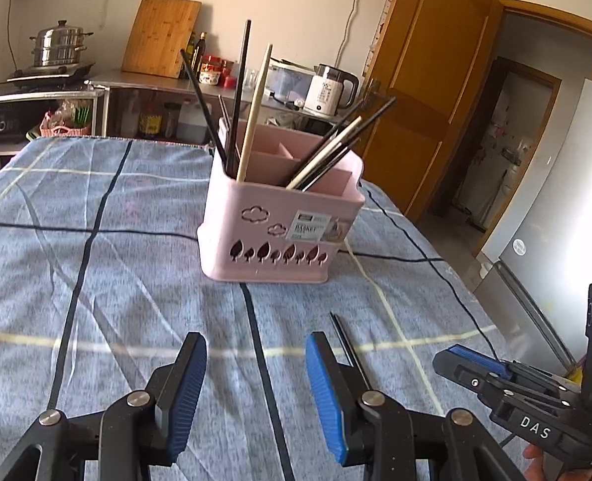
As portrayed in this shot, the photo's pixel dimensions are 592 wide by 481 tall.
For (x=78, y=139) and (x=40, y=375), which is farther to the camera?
(x=78, y=139)

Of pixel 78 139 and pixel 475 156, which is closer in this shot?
pixel 78 139

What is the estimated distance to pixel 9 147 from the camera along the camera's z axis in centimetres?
85.7

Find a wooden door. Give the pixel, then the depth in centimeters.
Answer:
(426, 76), 139.1 centimeters

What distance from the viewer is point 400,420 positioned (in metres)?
0.068

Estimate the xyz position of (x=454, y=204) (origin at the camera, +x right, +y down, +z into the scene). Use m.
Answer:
(1.891, -0.441, 3.273)

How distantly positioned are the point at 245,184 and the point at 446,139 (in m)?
1.837

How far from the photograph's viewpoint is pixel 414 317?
35.1cm

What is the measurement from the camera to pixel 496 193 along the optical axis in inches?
135.02

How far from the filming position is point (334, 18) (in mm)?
1399

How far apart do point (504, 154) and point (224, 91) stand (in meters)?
3.531

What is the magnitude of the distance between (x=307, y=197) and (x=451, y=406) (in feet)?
0.854

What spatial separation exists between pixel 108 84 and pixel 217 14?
28.58 inches

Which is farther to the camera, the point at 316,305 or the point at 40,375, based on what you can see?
the point at 316,305

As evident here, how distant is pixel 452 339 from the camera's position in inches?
13.54

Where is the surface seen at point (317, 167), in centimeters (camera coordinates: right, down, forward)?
(2.0, -6.5, 26.5)

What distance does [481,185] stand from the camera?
10.725ft

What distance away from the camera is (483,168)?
313.7 cm
